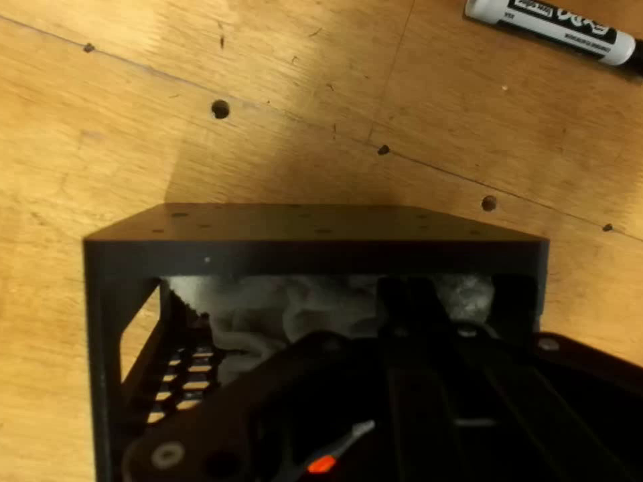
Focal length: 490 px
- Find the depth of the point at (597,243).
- About 12 inches
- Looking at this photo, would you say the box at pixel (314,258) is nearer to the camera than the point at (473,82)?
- Yes
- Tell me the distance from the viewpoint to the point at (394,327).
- About 5 inches
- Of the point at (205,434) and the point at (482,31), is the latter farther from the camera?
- Yes
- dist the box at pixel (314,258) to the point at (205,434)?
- About 2 inches
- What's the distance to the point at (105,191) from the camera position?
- About 10 inches
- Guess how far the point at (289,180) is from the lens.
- About 10 inches
